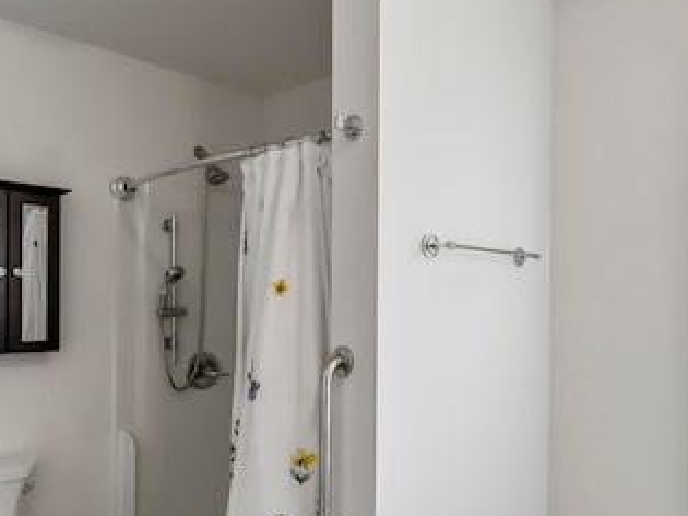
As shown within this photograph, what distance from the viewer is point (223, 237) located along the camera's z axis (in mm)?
2932

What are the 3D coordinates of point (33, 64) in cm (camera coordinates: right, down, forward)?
(-113, -71, 254)

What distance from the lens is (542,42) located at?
6.56 feet

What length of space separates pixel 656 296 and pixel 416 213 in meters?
0.80

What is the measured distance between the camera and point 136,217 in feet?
8.96

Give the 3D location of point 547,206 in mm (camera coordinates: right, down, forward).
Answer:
(697, -172, 1984)

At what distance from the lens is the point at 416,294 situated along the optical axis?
154cm

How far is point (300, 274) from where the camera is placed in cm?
173

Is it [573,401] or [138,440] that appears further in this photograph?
[138,440]

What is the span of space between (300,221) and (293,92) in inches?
58.5

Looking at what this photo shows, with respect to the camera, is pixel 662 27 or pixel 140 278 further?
pixel 140 278

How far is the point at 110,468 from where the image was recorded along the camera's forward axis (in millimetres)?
2644

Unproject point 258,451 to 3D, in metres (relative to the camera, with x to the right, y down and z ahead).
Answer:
(-0.22, 0.54, 1.70)

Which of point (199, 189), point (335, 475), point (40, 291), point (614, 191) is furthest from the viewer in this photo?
point (199, 189)

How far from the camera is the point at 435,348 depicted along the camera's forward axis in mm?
1586

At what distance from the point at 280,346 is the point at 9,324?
1.18 meters

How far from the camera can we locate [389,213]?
1481 mm

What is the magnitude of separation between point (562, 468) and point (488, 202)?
0.94 metres

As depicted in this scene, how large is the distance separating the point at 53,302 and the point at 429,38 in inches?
68.1

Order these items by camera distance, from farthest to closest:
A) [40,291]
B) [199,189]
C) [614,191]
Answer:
[199,189] → [40,291] → [614,191]

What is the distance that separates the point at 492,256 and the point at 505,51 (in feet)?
2.10

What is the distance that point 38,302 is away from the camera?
2.44 metres
